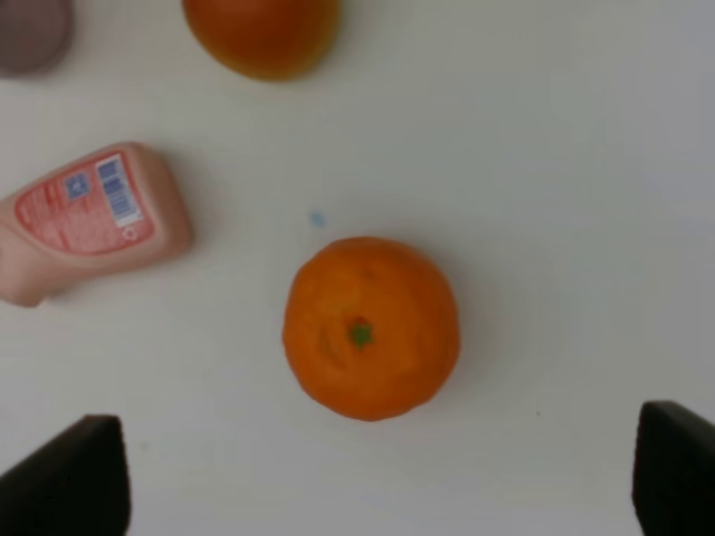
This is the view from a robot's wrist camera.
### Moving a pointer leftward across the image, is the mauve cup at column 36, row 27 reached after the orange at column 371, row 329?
Yes

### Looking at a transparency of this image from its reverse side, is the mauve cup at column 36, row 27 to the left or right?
Right

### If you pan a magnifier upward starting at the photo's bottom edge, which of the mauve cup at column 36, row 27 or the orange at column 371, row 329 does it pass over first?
The orange

